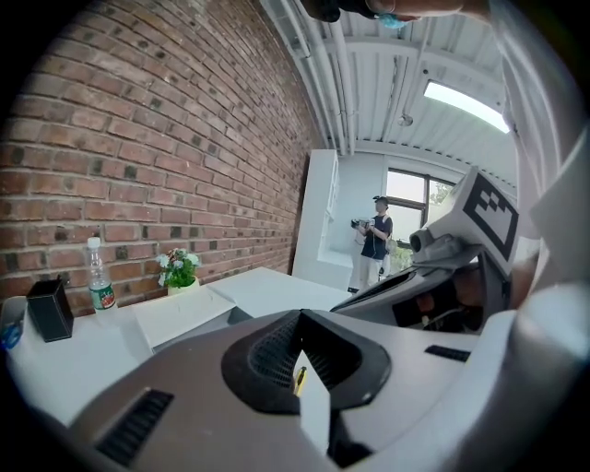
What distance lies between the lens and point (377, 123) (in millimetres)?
1521

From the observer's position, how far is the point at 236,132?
52.1 cm

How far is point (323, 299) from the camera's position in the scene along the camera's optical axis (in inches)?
23.25

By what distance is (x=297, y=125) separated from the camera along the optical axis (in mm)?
1011

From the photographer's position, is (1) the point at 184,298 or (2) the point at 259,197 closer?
(1) the point at 184,298

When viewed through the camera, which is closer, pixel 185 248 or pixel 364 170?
pixel 185 248

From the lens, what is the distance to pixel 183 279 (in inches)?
13.57

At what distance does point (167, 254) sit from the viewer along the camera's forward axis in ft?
1.233

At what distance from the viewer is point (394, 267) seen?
7.740ft

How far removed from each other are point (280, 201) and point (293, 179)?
0.291 metres

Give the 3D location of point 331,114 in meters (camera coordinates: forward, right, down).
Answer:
(1.329, 0.438, -1.570)

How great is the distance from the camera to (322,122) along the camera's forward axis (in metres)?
1.479

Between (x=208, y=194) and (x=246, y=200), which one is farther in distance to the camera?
(x=246, y=200)

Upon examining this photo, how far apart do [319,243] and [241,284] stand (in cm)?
84.0

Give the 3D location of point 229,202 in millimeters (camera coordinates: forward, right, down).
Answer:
(598, -311, -186)

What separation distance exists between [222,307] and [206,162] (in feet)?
1.707

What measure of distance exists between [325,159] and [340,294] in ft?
3.973
